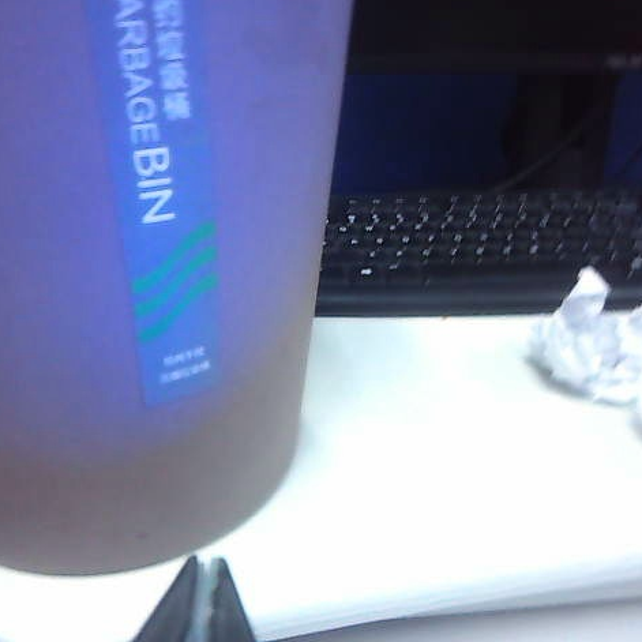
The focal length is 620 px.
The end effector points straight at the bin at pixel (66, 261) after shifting 0.041m left and 0.016m up.
